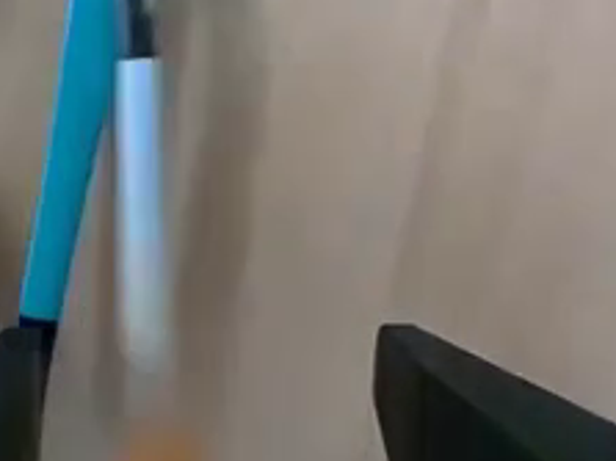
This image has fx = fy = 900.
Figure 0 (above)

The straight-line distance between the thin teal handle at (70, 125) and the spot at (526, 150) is 63 millimeters.
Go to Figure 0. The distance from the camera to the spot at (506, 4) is 125 millimeters.
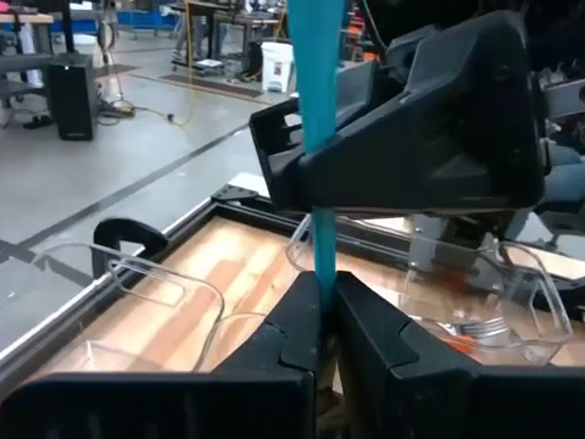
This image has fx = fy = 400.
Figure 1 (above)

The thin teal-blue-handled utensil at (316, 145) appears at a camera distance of 98 millimeters.
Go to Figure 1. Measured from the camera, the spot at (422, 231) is 571 millimeters away.
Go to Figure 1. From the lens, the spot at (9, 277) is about 1710 millimeters away.
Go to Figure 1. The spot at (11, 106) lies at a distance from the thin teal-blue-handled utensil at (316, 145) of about 4342 millimeters.
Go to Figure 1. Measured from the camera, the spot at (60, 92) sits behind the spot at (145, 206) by 674 millimeters.
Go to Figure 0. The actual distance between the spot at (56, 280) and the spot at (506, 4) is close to 70 millimeters.
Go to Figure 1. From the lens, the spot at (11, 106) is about 3487 millimeters away.
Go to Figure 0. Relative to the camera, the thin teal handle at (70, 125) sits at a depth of 109 millimeters.
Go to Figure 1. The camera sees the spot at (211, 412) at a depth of 35 millimeters.
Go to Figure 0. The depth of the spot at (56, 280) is 113 millimeters.
